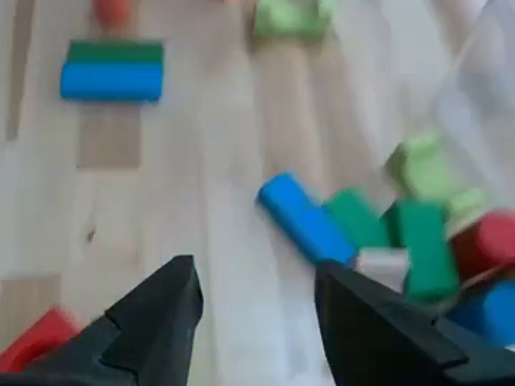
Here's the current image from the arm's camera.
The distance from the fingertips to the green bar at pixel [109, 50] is 11.8 in.
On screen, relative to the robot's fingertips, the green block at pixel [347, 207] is higher.
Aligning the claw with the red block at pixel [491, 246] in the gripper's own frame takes 5.6 in right and 2.3 in down.
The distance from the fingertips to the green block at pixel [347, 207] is 8.5 in.
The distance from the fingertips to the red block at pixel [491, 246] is 8.0 in.
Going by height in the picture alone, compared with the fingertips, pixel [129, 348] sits lower.
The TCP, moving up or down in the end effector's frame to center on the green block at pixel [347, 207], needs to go 2.4 in down.
